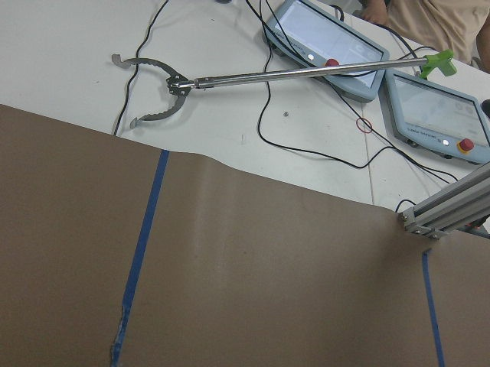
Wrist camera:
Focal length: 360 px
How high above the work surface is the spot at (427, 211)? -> It's 5.1 cm up.
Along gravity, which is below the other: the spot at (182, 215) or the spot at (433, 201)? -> The spot at (182, 215) is lower.
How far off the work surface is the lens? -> The camera is at 39.0 cm.
